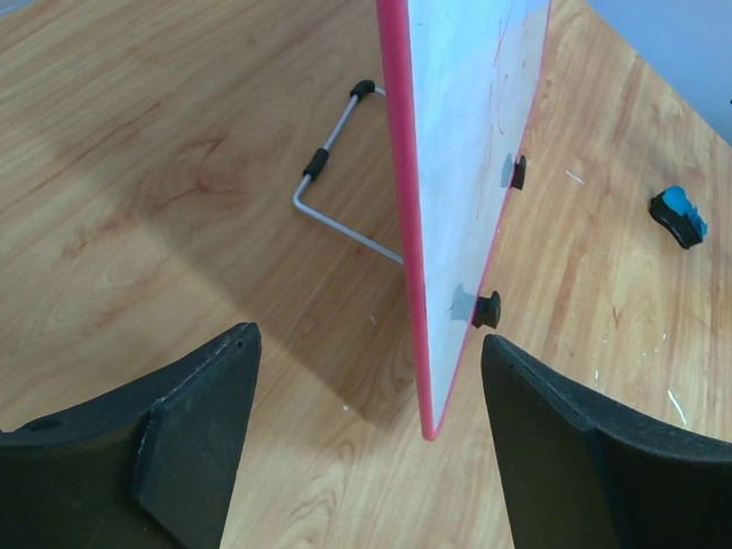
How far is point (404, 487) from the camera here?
30.2 centimetres

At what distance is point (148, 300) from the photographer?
275 millimetres

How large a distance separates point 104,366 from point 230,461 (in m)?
0.164

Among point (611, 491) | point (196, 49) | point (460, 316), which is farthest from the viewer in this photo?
point (196, 49)

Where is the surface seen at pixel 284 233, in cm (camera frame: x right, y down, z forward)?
(-5.5, -2.7, 33.3)

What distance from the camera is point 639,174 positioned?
23.71 inches

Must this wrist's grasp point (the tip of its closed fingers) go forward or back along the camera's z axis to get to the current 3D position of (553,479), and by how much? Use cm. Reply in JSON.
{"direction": "back", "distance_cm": 6.1}

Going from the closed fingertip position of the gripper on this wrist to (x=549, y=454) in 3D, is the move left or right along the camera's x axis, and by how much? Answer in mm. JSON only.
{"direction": "right", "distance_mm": 33}

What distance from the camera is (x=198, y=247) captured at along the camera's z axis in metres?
0.300

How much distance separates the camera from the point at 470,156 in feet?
0.701

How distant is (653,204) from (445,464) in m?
0.438

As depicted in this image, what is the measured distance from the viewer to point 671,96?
0.751 meters

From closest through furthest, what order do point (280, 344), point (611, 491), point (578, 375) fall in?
point (611, 491) < point (280, 344) < point (578, 375)

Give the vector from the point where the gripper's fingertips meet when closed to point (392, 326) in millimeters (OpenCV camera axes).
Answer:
(18, 16, 195)

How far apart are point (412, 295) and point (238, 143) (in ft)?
0.730

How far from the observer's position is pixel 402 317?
1.152 ft

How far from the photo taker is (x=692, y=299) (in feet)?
1.794

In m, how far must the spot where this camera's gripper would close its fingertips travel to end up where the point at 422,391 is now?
0.091

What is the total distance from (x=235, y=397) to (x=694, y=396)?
51.0cm

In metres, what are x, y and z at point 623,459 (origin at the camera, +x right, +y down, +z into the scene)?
(0.034, 0.024, 0.064)

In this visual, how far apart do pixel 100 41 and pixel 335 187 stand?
18.1 centimetres

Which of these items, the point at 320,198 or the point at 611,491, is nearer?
the point at 611,491

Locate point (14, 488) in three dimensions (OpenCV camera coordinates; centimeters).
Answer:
(-3.6, 2.2, 5.0)

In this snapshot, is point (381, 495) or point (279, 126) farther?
point (279, 126)

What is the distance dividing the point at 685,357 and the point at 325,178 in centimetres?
41.0

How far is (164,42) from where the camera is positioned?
34.8cm
